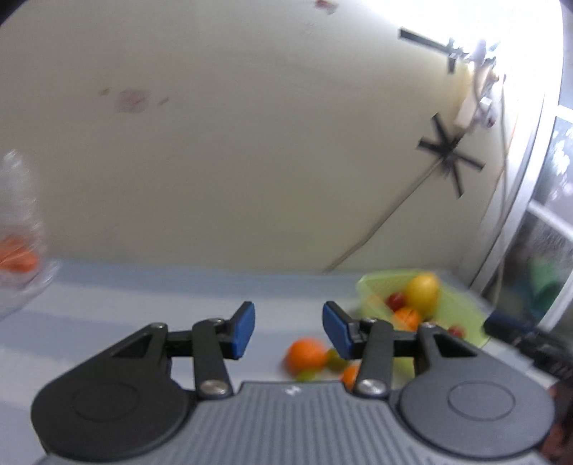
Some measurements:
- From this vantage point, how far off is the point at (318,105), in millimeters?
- It's roughly 303 millimeters from the lens.
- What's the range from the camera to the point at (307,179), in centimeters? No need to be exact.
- 35 centimeters, roughly.
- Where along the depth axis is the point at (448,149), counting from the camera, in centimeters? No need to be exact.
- It's 40 centimeters away.
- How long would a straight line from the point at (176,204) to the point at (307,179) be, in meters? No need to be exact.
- Straight line: 0.18 meters.
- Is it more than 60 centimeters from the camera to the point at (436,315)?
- no
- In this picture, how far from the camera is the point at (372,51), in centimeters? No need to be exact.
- Looks like 28 centimeters.
